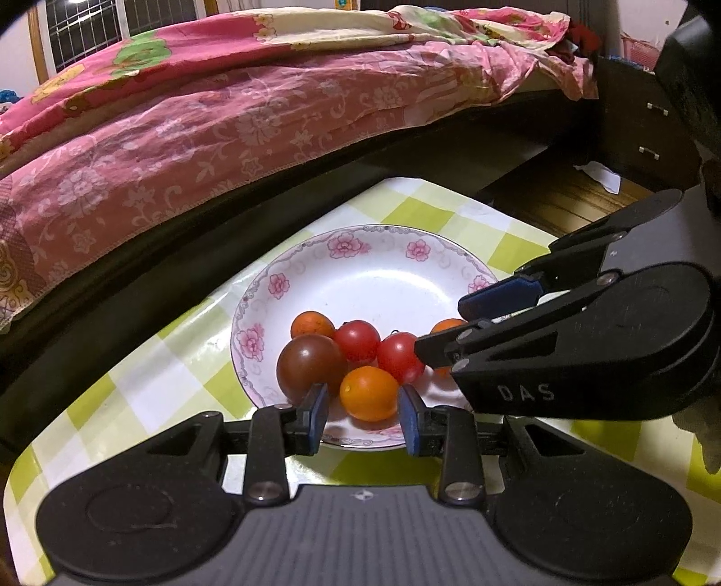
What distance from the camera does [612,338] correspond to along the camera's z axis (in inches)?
2.52

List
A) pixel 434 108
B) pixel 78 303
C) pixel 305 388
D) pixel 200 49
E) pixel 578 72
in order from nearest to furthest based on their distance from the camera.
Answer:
pixel 305 388 → pixel 78 303 → pixel 200 49 → pixel 434 108 → pixel 578 72

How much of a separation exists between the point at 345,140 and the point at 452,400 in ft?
0.91

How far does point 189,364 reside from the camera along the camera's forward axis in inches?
8.95

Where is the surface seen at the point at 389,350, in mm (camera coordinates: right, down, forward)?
(15, 22, 193)

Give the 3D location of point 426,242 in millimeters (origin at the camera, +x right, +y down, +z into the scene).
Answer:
(50, -55, 258)

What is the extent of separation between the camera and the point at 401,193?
35.5 centimetres

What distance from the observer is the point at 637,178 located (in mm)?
938

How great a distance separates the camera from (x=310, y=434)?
10.1 centimetres

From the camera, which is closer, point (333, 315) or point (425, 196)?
point (333, 315)

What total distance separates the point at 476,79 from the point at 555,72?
45.1 centimetres

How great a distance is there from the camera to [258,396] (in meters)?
0.18

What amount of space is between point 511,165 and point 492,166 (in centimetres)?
9.9

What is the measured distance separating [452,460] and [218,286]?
0.27m

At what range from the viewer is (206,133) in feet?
0.75

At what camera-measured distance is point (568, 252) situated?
0.13 metres

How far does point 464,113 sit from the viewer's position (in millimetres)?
437

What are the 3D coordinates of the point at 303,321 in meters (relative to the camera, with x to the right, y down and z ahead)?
(-0.037, 0.006, 0.208)

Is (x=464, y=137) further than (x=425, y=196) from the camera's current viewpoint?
Yes

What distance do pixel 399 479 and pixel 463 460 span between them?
11.4cm

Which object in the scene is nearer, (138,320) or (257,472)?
(257,472)

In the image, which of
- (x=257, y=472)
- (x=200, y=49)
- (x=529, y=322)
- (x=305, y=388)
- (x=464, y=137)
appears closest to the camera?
(x=257, y=472)

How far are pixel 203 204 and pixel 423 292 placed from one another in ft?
0.66
